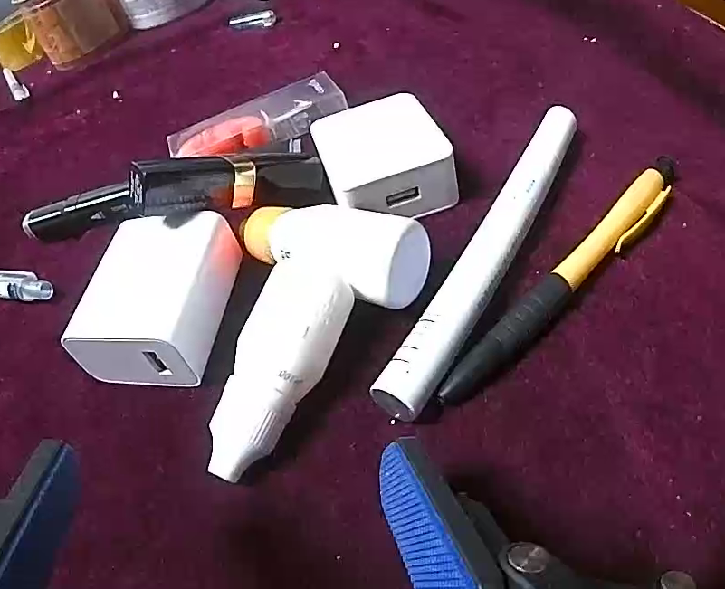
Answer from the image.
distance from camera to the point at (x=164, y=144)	10.9 inches
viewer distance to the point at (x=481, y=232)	6.9 inches
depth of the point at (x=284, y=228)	7.1 inches
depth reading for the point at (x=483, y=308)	6.3 inches
